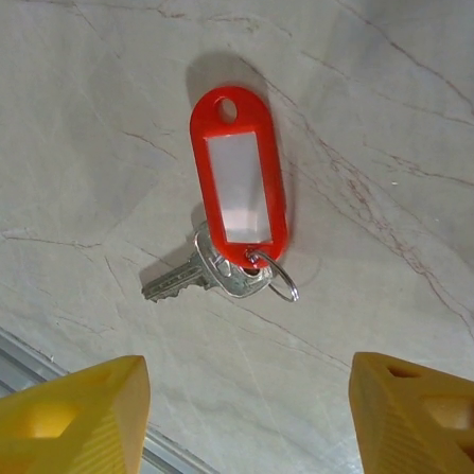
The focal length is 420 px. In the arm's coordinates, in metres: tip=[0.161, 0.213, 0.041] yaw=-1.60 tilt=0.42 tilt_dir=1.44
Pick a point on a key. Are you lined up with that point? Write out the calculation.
Key: pixel (195, 273)
Spot straight below the gripper: (293, 299)
Error right in the picture: about -0.032 m
Error up in the picture: about 0.002 m
Picture right, in the arm's axes = (cos(yaw), sin(yaw)) = (cos(-1.60), sin(-1.60)) = (-0.029, -1.000)
Picture up, in the arm's axes = (-sin(yaw), cos(yaw)) = (1.000, -0.029)
Move = error right * picture right + error up * picture up = -0.032 * (-0.029, -1.000) + 0.002 * (1.000, -0.029) = (0.003, 0.032) m
New position = tip + move = (0.161, 0.213) + (0.003, 0.032) = (0.164, 0.245) m
Length of the move = sqrt(0.003^2 + 0.032^2) = 0.032 m
Lined up (within 0.02 m)? 0.032 >= 0.02, so no
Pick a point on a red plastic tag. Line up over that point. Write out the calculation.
Red plastic tag: pixel (237, 180)
Spot straight below the gripper: (293, 299)
Error right in the picture: about -0.017 m
Error up in the picture: about 0.035 m
Picture right, in the arm's axes = (cos(yaw), sin(yaw)) = (cos(-1.60), sin(-1.60)) = (-0.029, -1.000)
Picture up, in the arm's axes = (-sin(yaw), cos(yaw)) = (1.000, -0.029)
Move = error right * picture right + error up * picture up = -0.017 * (-0.029, -1.000) + 0.035 * (1.000, -0.029) = (0.035, 0.016) m
New position = tip + move = (0.161, 0.213) + (0.035, 0.016) = (0.196, 0.229) m
Length of the move = sqrt(0.035^2 + 0.016^2) = 0.038 m
Lined up already (within 0.02 m)? 0.038 >= 0.02, so no
